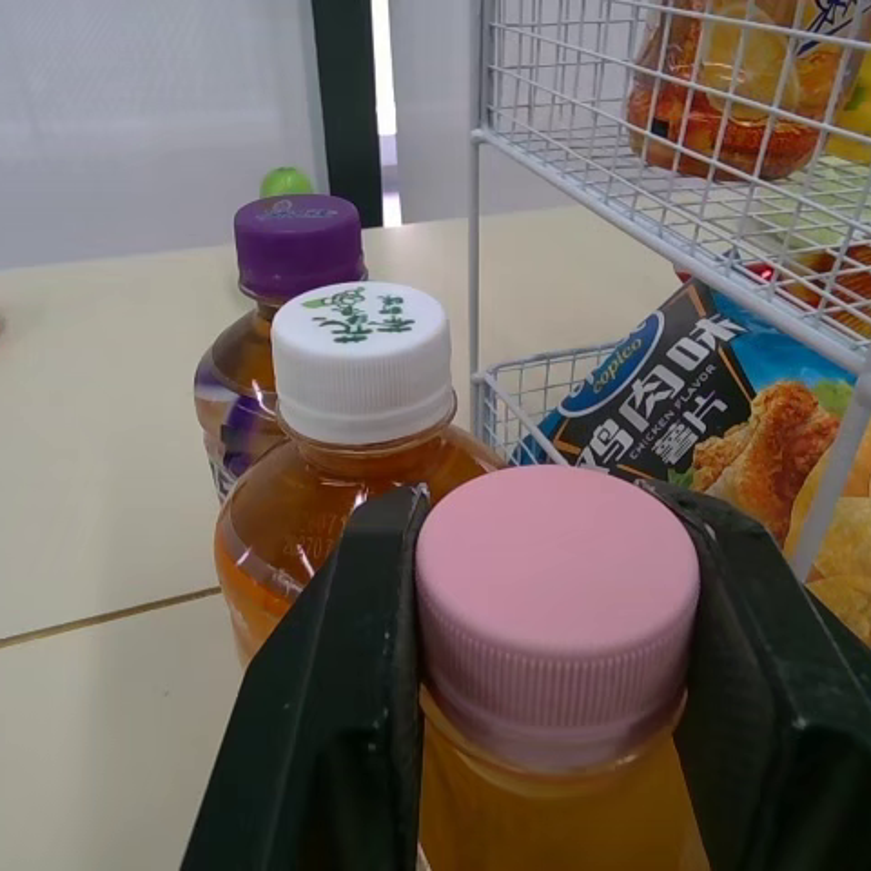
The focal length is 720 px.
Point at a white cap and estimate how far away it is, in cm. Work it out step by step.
Pixel: (358, 345)
Edges: (276, 369), (449, 356)
Apparent size = sqrt((449 - 276)^2 + (369 - 356)^2) = 173 px
True size ≈ 2.7 cm
Distance from the camera = focal length * true size / apparent size = 720 * 2.7 / 173 = 11.2 cm
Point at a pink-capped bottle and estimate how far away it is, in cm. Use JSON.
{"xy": [561, 576], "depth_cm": 7.4}
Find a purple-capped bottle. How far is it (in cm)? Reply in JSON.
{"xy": [298, 244], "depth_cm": 15.7}
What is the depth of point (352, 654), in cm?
6.2
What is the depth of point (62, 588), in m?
0.269
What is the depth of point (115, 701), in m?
0.231
